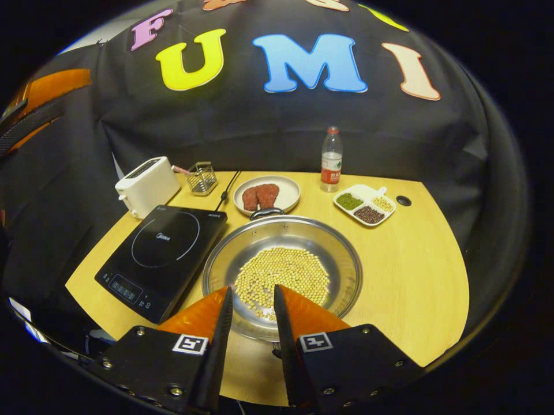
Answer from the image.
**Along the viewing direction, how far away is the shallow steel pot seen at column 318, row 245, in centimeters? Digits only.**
37.3

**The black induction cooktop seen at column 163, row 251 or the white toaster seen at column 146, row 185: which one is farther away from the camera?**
white toaster

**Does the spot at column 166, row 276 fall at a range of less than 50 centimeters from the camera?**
yes

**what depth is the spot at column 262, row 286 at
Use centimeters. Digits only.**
32.5

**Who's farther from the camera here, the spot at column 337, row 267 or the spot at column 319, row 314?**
spot at column 337, row 267

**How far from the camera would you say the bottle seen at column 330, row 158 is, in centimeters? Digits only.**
51.6

